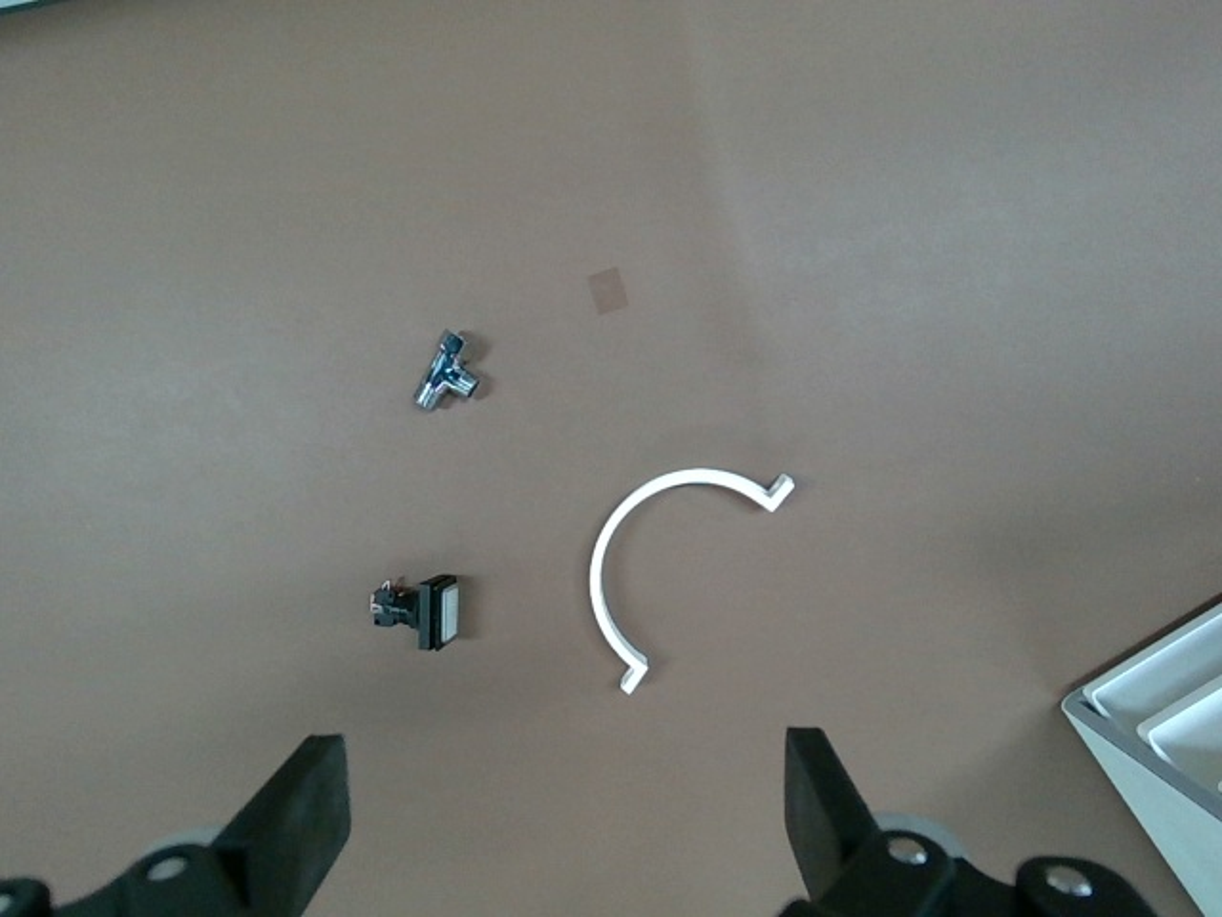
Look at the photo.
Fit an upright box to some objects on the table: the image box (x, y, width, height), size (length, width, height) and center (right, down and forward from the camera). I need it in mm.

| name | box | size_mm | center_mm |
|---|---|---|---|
| white curved plastic handle | [590, 468, 204, 225] | [197, 92, 23] | [39, 69, 547] |

